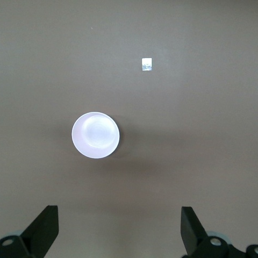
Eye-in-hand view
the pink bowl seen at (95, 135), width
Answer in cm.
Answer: The breadth of the pink bowl seen at (95, 135) is about 12.8 centimetres.
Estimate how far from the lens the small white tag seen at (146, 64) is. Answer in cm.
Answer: From where the picture was taken, the small white tag seen at (146, 64) is about 53.3 centimetres away.
